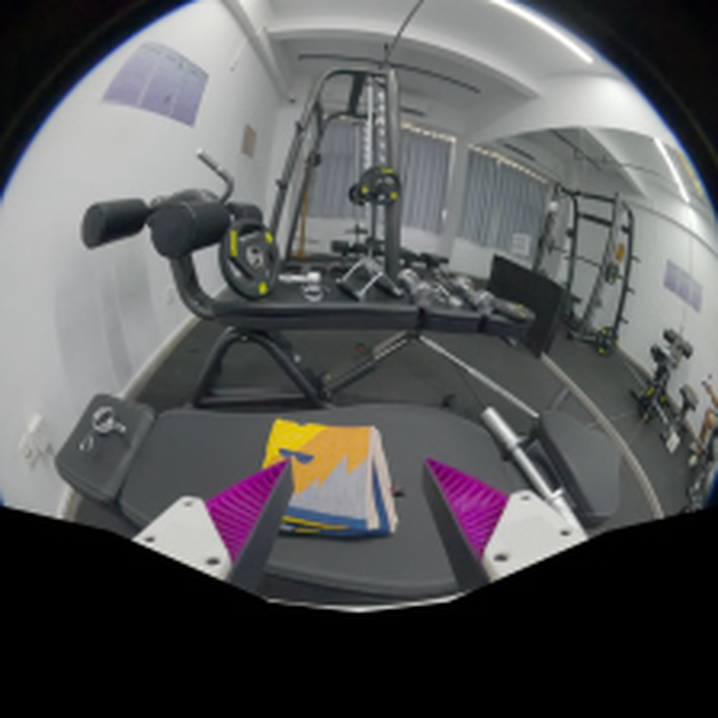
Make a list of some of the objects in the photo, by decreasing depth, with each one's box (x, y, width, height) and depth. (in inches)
1. gray curtain: [458, 151, 93, 99], 162.7 in
2. gray curtain: [308, 119, 54, 99], 147.2 in
3. gray curtain: [401, 131, 51, 103], 146.6 in
4. black weight plate: [359, 167, 42, 38], 70.0 in
5. black weight plate: [218, 221, 61, 77], 30.1 in
6. silver metal bar: [481, 410, 102, 119], 15.2 in
7. folded colorful towel: [263, 420, 134, 115], 15.1 in
8. black weight bench: [54, 394, 539, 212], 13.7 in

